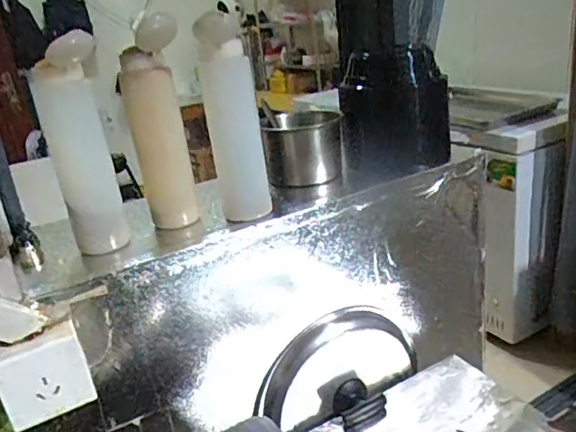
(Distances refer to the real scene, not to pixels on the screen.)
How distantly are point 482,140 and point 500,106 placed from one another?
13.45 inches

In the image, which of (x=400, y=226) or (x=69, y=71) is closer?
(x=69, y=71)

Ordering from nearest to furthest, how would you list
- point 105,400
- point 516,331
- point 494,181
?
point 105,400 < point 494,181 < point 516,331

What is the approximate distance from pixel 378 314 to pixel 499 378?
1.186 meters

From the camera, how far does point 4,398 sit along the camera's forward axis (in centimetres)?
52.0

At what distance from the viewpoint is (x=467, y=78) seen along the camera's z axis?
6.805ft

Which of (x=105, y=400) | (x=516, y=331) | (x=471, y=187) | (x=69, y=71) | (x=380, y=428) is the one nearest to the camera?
(x=69, y=71)

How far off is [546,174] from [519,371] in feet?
2.152

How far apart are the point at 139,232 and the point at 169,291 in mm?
92

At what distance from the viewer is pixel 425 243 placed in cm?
81.2

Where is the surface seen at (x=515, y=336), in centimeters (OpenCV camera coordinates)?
(83.1, 44.0, 194.0)

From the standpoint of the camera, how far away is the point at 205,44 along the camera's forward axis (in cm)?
58.5

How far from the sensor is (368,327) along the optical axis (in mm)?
777

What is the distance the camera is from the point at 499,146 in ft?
5.287

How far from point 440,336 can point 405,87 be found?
40.8 centimetres

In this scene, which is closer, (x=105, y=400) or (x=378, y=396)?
(x=105, y=400)

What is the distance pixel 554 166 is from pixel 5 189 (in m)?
1.576

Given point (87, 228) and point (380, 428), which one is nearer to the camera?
point (87, 228)

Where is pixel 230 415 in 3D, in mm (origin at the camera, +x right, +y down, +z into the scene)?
(-97, 338, 901)

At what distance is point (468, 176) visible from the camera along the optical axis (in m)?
0.810

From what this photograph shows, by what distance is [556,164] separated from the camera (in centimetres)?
168.6

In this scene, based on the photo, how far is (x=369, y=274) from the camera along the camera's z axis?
77.7cm

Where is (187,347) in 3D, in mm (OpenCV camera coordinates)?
(-123, 161, 651)
